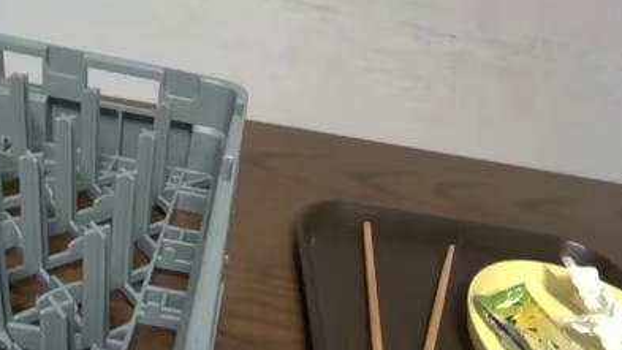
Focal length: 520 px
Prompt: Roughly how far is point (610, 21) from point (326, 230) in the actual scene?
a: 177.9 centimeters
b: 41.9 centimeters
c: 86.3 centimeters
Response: b

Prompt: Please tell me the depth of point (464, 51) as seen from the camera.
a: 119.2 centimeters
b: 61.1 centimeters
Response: b

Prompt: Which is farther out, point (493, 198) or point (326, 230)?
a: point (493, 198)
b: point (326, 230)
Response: a

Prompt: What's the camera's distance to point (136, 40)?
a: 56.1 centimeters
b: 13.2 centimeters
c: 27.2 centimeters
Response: a

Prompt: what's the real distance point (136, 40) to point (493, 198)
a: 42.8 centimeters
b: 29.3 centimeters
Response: a

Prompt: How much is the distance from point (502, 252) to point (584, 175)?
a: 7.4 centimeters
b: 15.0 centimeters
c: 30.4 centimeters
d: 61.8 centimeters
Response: c

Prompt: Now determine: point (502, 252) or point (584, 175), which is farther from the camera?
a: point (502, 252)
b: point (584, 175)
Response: b

